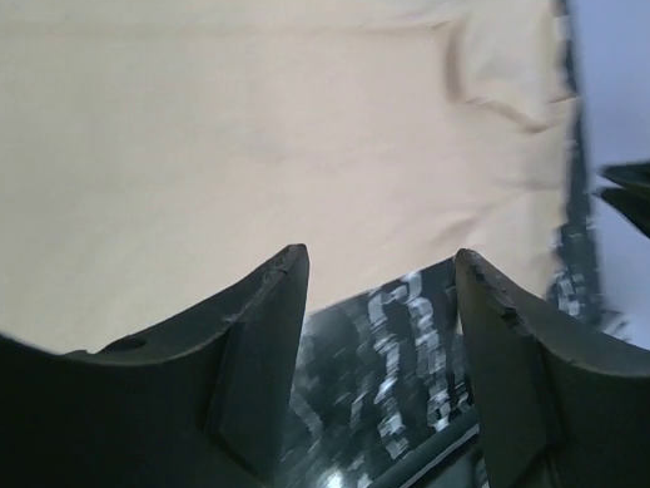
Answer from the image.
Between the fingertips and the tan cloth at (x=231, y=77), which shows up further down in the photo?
The fingertips.
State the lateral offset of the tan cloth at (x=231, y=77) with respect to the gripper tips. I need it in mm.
Left: 111 mm.
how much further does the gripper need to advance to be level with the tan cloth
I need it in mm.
207 mm.
